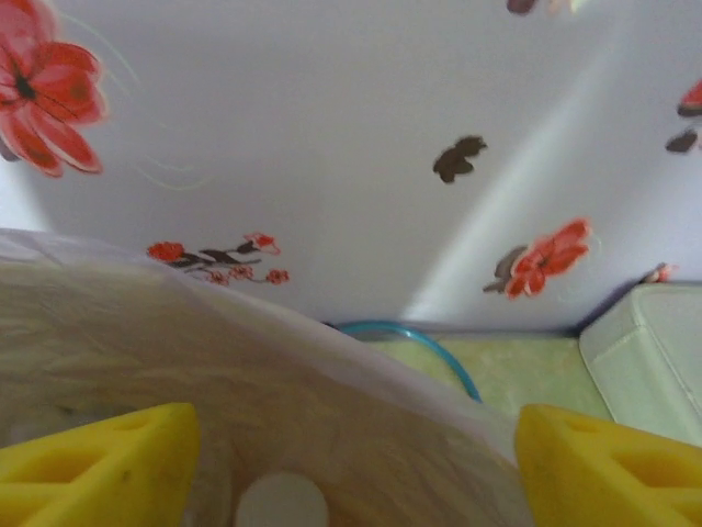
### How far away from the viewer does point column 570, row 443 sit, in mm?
73

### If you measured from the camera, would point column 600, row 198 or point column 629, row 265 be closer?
point column 600, row 198

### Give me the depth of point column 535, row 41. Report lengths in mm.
247

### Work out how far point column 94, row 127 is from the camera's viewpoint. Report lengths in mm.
251

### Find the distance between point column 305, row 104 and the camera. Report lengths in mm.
258

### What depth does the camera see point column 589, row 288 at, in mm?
468

